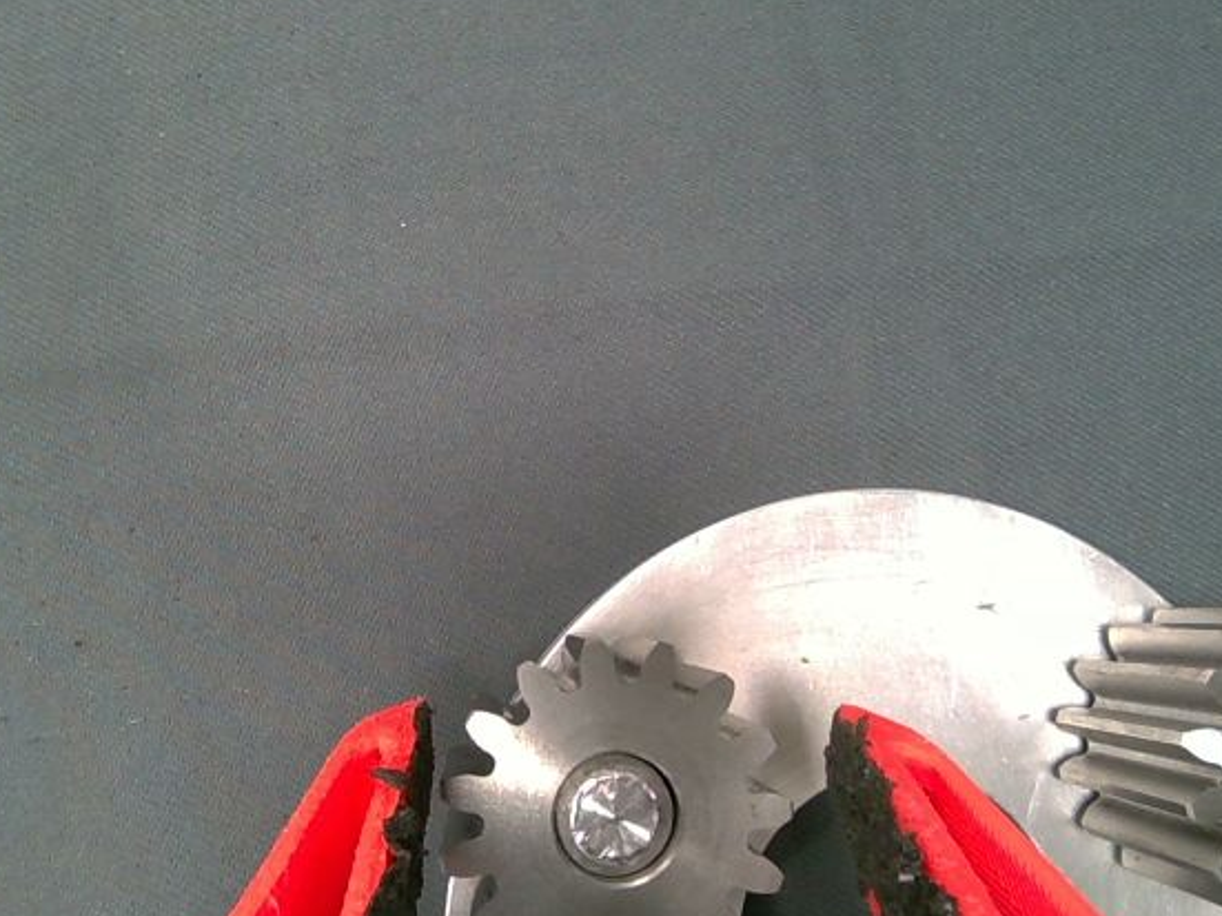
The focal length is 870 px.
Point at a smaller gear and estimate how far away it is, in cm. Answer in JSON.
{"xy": [611, 815], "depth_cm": 9.5}
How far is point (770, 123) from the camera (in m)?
0.15
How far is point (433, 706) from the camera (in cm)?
13.7
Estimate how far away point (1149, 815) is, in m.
0.12
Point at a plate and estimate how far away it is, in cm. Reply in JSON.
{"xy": [894, 604], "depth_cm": 13.8}
